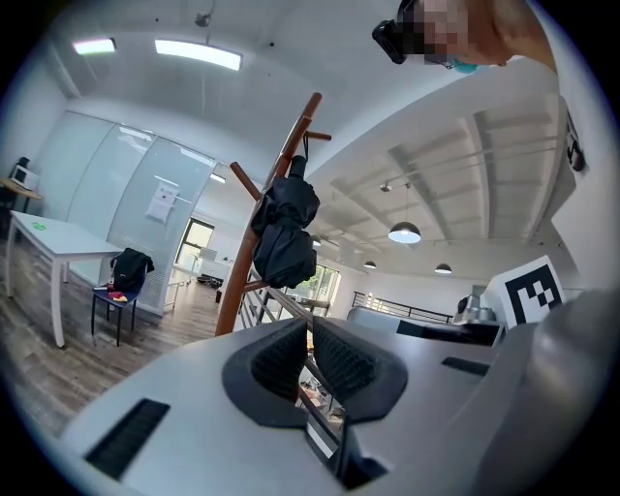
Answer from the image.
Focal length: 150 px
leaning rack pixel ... 236,279
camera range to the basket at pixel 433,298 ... No basket in view
